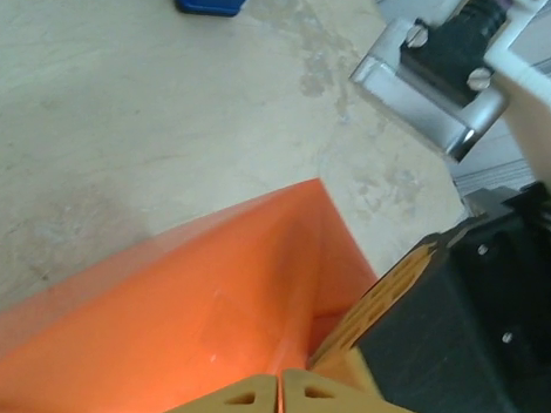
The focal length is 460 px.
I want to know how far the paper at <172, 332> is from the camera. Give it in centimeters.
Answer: 12.9
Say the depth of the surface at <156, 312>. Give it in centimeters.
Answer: 12.7
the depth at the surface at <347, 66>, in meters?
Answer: 0.507
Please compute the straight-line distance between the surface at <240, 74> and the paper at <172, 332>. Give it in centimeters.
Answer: 30.0
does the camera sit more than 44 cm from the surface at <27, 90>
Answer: no
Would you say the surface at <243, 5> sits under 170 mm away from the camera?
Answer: no
